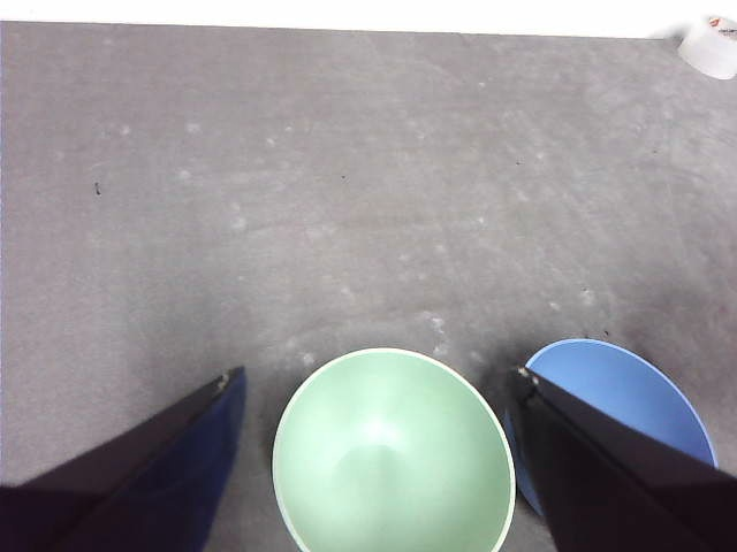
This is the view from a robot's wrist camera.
### Hey, which is nearer the camera, the surface at (704, 170) or the green bowl at (394, 457)?
The green bowl at (394, 457).

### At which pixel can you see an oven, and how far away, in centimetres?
Not in this picture.

